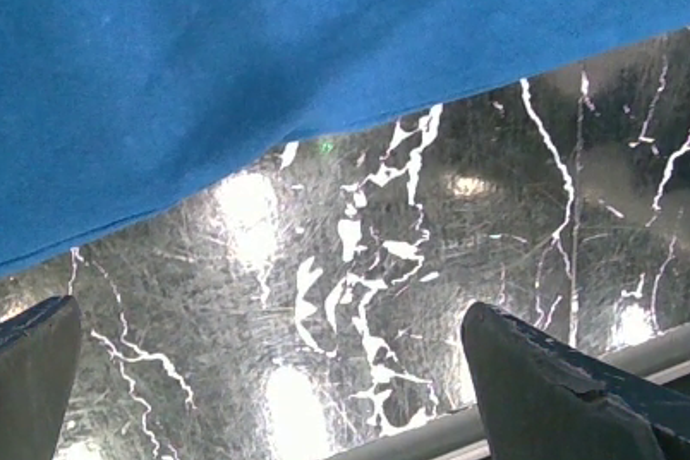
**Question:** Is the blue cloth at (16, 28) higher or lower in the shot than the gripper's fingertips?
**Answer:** higher

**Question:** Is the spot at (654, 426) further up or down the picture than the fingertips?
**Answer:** down

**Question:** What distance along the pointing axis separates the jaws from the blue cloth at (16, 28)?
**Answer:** approximately 57 millimetres

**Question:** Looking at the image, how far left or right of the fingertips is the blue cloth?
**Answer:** left 61 millimetres

